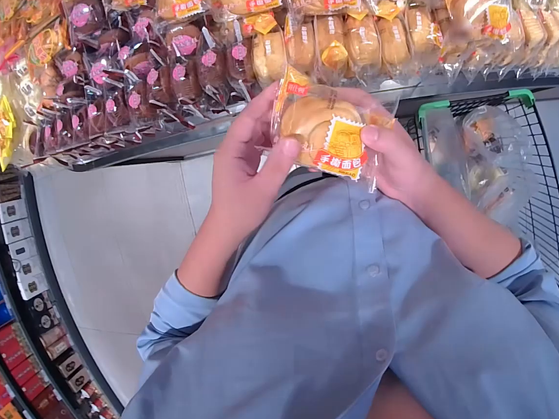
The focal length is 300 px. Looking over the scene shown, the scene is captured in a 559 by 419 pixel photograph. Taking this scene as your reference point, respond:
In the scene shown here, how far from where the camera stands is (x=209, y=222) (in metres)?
0.312

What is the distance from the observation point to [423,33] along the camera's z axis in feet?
1.087

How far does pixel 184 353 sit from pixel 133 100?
1.229 ft

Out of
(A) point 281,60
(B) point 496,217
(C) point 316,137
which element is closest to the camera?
(C) point 316,137

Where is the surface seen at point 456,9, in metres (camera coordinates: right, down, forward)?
(0.217, -0.257, 0.270)

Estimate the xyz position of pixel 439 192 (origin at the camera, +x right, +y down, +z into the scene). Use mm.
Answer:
(183, -17, 311)

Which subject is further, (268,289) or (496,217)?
(496,217)

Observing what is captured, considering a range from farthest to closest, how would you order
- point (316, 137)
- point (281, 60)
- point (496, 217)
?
point (496, 217) → point (281, 60) → point (316, 137)

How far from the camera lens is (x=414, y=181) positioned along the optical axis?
29.5 centimetres

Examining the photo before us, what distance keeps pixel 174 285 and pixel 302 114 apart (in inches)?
9.93

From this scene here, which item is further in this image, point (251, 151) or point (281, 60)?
point (281, 60)

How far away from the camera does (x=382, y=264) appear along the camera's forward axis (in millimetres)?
266

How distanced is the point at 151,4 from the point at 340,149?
39.0 cm

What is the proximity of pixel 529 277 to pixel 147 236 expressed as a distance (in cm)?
190.0

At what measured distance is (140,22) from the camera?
39.2 centimetres

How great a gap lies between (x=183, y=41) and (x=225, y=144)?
252mm

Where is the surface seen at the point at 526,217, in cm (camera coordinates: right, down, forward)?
(75.4, 4.6, 70.1)

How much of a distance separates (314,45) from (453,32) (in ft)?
0.648

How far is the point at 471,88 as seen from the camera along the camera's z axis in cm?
57.6

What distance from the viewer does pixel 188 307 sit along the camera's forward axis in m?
0.342

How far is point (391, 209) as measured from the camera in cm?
32.4

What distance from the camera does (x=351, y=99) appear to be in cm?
29.2
